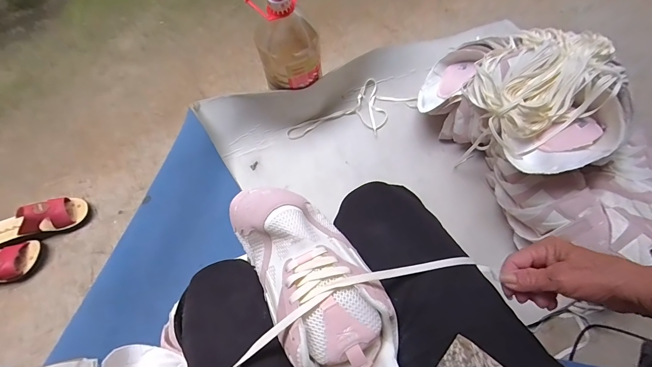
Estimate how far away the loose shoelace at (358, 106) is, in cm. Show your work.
Opposite edges: (295, 139), (396, 77)
Actual size ≈ 34.0 cm
Size in the image = √((396 - 295)² + (139 - 77)²) = 119 px
Focal length ≈ 320 px
Distance = focal length · actual size / size in the image = 320 · 34.0 / 119 = 91.4 cm
